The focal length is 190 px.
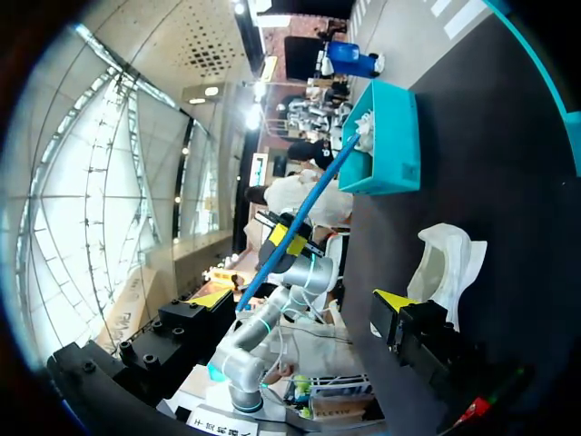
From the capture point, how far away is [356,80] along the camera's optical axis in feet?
10.862

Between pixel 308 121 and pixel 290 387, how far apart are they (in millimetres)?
5344

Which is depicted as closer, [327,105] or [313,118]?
[327,105]

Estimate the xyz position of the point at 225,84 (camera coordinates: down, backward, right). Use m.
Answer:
(-4.948, -5.097, -2.777)

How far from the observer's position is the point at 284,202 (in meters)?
1.634

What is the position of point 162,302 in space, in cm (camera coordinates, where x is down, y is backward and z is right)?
(228.3, -410.8, -408.0)

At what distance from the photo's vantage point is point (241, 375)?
0.404 m

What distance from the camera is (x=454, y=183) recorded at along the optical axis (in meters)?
0.292

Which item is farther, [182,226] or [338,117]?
[182,226]

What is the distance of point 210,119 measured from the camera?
17.809ft

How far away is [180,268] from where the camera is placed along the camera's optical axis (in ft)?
16.762

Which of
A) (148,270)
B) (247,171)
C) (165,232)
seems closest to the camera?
(148,270)

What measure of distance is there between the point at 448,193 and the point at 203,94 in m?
7.295

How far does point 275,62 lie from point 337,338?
22.922 feet

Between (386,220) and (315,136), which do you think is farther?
(315,136)

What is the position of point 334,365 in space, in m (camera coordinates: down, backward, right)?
(0.804, -0.855, 0.177)

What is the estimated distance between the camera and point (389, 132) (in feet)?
1.309

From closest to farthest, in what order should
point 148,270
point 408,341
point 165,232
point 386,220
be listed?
point 408,341 → point 386,220 → point 148,270 → point 165,232

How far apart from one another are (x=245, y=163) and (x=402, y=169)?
294.94 inches

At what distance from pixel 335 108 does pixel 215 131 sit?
14.400 feet

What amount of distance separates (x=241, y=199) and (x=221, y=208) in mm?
866

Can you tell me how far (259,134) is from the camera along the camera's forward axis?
6663 mm

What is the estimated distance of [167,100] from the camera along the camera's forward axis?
3.652m
